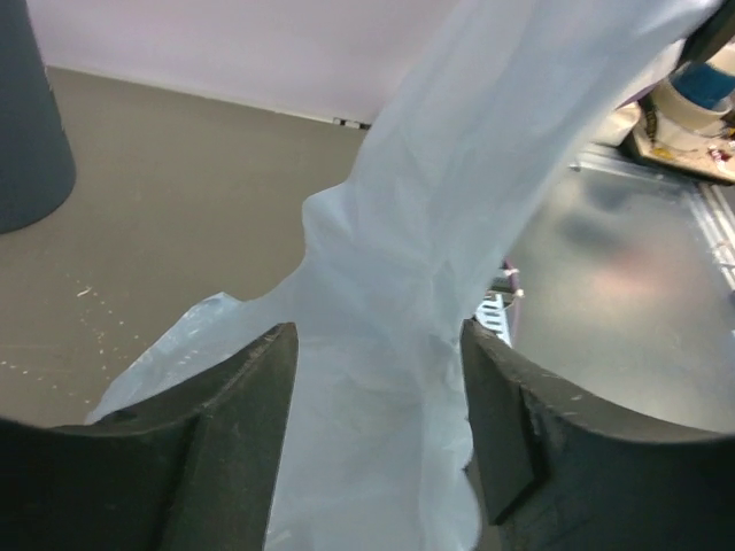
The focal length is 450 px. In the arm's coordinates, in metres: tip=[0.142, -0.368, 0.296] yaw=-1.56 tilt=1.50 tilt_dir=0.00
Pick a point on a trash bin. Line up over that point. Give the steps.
Trash bin: pixel (37, 163)
Going straight down, the gripper lands at: (307, 493)
Error right in the picture: about -0.283 m
Error up in the picture: about 0.254 m
Picture right, in the arm's axes = (cos(yaw), sin(yaw)) = (cos(-1.56), sin(-1.56)) = (0.011, -1.000)
Picture up, in the arm's axes = (-sin(yaw), cos(yaw)) = (1.000, 0.011)
Move = error right * picture right + error up * picture up = -0.283 * (0.011, -1.000) + 0.254 * (1.000, 0.011) = (0.251, 0.286) m
Goal = tip + move = (0.142, -0.368) + (0.251, 0.286) = (0.393, -0.082) m
Distance to move = sqrt(0.251^2 + 0.286^2) = 0.381 m
Lined up to begin with (within 0.02 m)? 0.381 >= 0.02, so no
